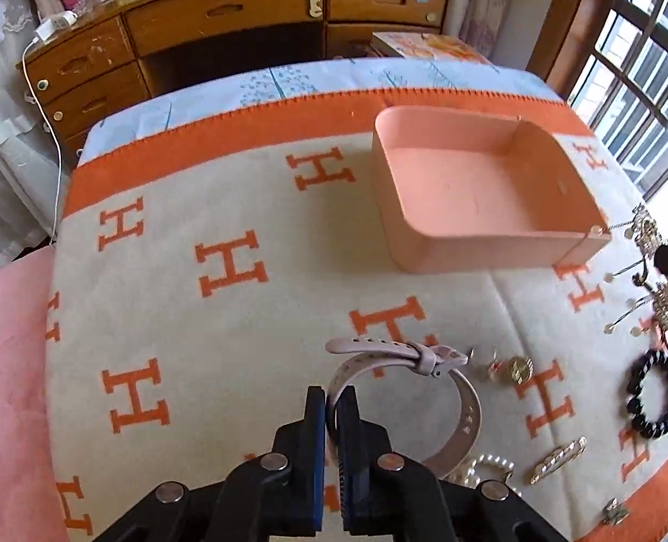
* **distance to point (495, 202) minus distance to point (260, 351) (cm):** 6.2
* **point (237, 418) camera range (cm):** 17.5
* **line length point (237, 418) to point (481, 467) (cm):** 15.1
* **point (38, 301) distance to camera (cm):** 33.8
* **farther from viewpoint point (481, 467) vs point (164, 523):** point (481, 467)
